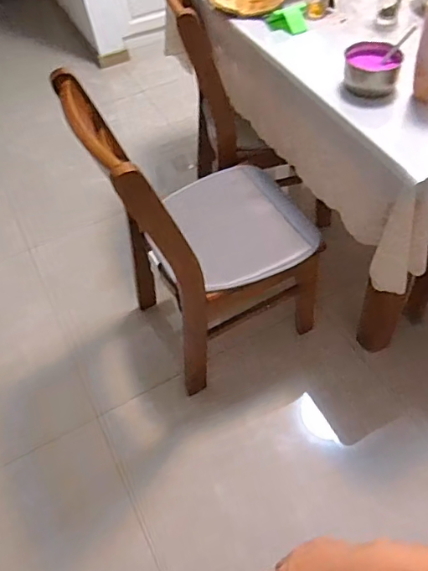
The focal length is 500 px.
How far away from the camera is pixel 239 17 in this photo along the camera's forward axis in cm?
141.4

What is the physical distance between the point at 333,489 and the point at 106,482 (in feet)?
2.116

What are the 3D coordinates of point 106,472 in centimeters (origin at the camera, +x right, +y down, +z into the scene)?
(-29.5, 52.2, 142.9)

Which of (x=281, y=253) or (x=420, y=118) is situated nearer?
(x=420, y=118)

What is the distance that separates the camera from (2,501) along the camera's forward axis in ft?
4.712

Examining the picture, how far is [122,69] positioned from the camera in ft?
8.815

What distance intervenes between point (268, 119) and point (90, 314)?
2.946 ft

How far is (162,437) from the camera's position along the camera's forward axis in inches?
57.85

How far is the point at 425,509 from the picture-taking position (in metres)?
1.347

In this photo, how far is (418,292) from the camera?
1483 mm

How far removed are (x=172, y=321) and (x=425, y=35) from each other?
3.664ft

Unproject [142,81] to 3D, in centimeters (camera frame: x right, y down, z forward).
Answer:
(-35.7, -104.2, 260.2)

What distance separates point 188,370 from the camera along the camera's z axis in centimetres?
141.9

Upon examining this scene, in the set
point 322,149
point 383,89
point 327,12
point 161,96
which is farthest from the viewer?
point 161,96

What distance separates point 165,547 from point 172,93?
2.086m

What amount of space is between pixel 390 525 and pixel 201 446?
0.579m

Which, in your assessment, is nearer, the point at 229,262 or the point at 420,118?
the point at 420,118

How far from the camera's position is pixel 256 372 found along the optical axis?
1.616m

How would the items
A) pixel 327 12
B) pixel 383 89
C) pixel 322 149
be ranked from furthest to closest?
pixel 327 12 → pixel 322 149 → pixel 383 89

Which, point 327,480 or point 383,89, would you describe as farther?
point 327,480

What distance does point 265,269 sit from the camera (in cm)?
132.9

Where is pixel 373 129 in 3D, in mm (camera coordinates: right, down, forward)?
(388, -377, 1169)

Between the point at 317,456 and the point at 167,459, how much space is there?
1.452 ft
